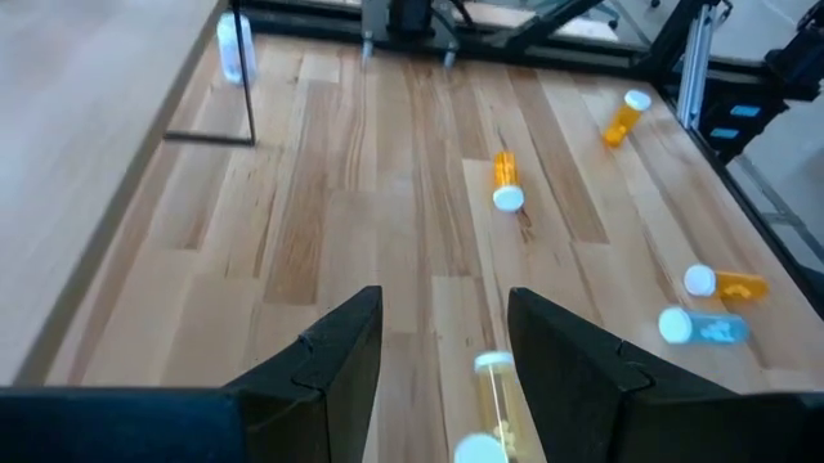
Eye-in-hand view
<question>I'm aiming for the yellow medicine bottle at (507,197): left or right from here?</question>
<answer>Right.</answer>
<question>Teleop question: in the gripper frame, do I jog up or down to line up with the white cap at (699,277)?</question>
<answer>Down.</answer>
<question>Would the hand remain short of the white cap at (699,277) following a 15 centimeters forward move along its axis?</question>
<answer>Yes.</answer>
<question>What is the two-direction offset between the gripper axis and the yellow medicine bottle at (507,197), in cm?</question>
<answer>7.4 centimeters right, 4.2 centimeters down.</answer>
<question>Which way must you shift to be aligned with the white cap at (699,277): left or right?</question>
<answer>Right.</answer>
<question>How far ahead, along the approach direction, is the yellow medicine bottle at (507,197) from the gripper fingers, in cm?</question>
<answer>Approximately 27.4 centimeters.</answer>
